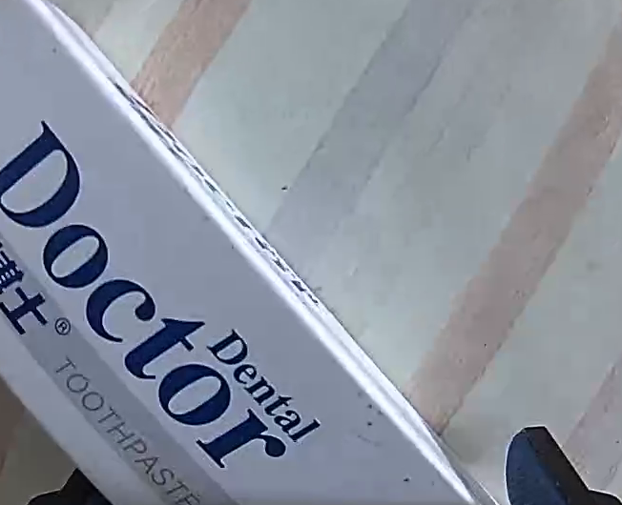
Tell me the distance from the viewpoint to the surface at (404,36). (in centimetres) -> 12.3 cm
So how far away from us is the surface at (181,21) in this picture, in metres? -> 0.123 m
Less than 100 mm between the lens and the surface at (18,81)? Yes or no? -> yes
